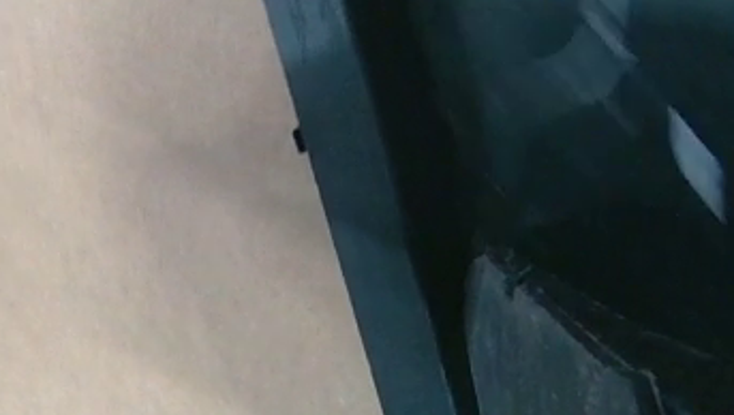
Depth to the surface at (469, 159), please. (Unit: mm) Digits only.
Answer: 148
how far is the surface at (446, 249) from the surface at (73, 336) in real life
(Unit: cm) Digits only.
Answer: 10.7
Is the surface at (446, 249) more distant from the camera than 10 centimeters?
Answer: Yes.
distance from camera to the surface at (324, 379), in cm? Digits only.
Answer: 17.6
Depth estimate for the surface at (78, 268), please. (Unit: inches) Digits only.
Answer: 8.2
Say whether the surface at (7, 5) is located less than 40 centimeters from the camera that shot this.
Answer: Yes.
